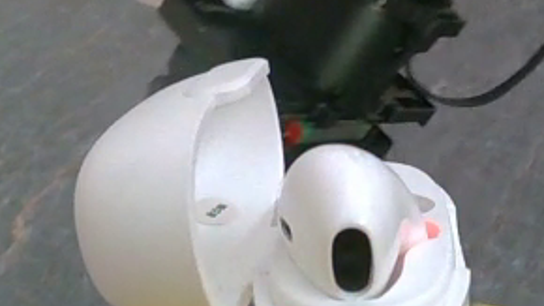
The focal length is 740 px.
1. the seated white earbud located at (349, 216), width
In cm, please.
1.2 cm
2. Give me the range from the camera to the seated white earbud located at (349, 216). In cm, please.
6.3 cm
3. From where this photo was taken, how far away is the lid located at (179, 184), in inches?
2.5 in
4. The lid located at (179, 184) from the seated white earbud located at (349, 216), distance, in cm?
1.5 cm
